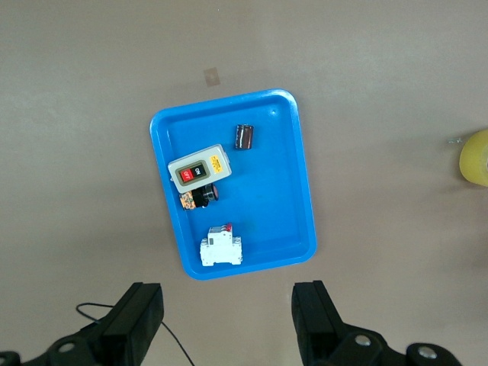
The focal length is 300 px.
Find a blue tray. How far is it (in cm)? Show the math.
Pixel: (264, 201)
Edge pixels: (220, 99), (251, 271)
Apparent span = √((251 - 220)² + (271 - 99)²) = 175 px
Real span ≈ 32.7 cm
Distance from the camera = focal length × real span / apparent span = 300 × 32.7 / 175 = 56.1 cm
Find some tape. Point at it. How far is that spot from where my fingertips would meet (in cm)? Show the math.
Where the fingertips would meet: at (227, 298), depth ≈ 16.4 cm
Tape: at (473, 160), depth ≈ 54.1 cm
Forward = object depth - fingertip depth = 54.1 - 16.4 = 37.7 cm
Right of the fingertips ≈ 43.1 cm
Down from the fingertips ≈ -11.0 cm
Straight-line distance = √(forward² + right² + down²) = √(37.7² + 43.1² + (-11.0)²) = 58.3 cm
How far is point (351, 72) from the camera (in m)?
0.534
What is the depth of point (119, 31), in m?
0.507
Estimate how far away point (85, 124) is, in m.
0.538
